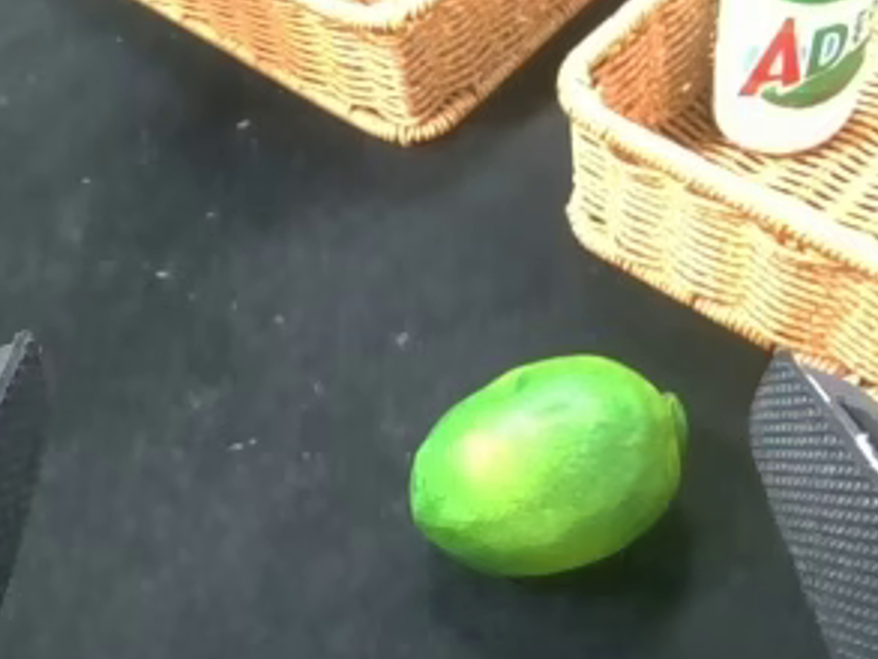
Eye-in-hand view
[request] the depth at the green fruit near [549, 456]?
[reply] 10.7 inches
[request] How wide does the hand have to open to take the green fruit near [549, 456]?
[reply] 3.0 inches
